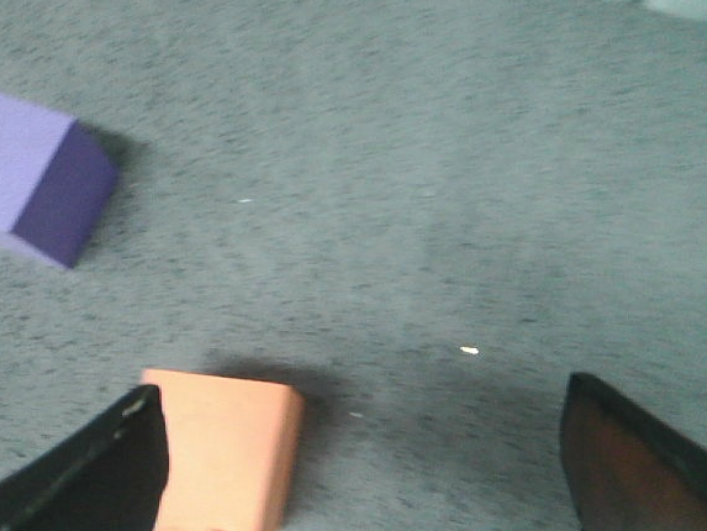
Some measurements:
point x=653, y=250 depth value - 31.9 cm
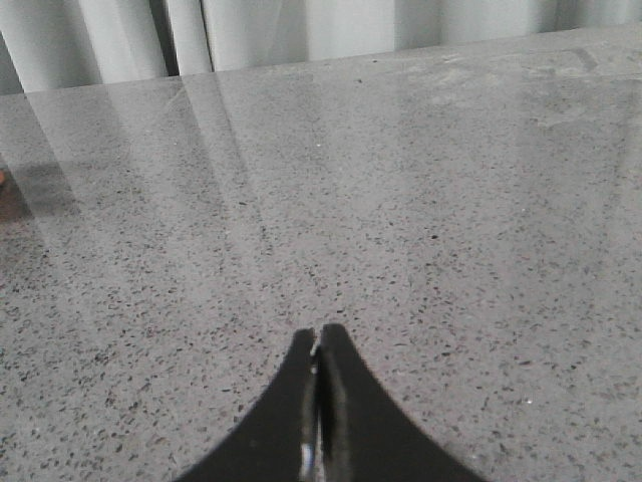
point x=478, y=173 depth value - 30.9 cm
